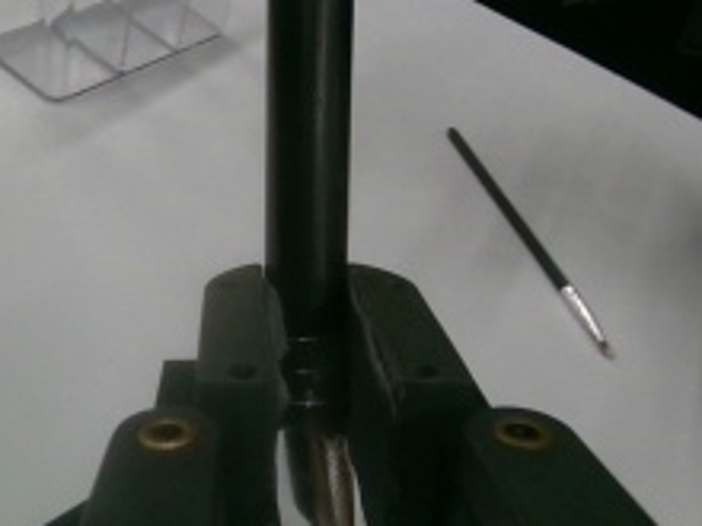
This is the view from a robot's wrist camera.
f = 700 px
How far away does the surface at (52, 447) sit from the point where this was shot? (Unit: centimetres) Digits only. 19.8
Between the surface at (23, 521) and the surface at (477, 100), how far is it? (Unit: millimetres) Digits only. 347
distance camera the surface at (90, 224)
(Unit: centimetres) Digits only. 26.2
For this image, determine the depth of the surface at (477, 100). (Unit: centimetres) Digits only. 43.4
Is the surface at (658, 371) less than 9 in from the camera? no
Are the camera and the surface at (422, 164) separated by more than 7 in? yes
